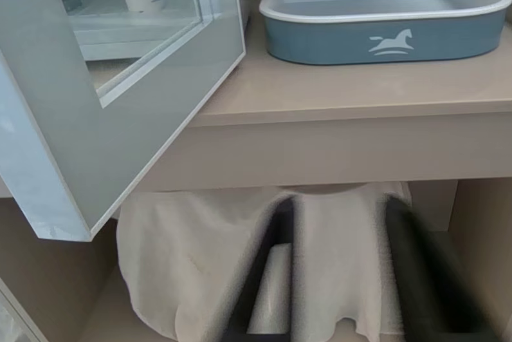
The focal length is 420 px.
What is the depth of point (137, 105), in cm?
31.5
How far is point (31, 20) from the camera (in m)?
0.21
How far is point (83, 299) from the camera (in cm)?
87.5
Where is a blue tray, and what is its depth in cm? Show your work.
Pixel: (386, 28)
Endpoints: (266, 30), (502, 30)
Size in the image = 502 - 266 = 236 px
Physical size: about 31.7 cm
Distance from the camera = focal length * physical size / size in the image = 420 * 31.7 / 236 = 56.4 cm
